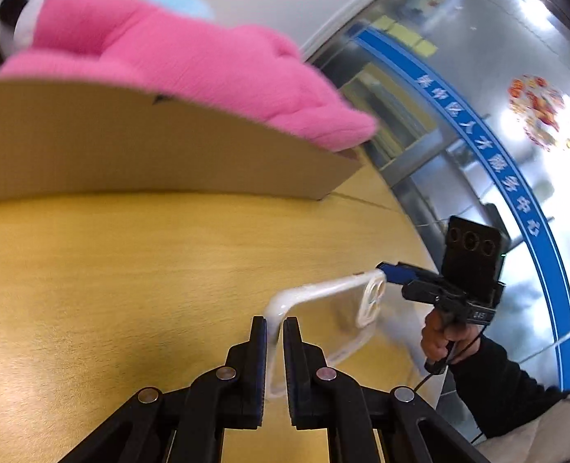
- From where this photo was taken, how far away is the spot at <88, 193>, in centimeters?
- around 16.0 cm
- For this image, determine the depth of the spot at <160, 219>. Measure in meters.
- around 0.199 m
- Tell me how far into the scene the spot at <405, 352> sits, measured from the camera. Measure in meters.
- around 0.333 m
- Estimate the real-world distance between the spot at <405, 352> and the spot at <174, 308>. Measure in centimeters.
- around 34.9 cm
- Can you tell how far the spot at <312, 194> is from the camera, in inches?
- around 14.5 in
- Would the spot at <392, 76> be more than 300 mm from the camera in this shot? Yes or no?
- yes
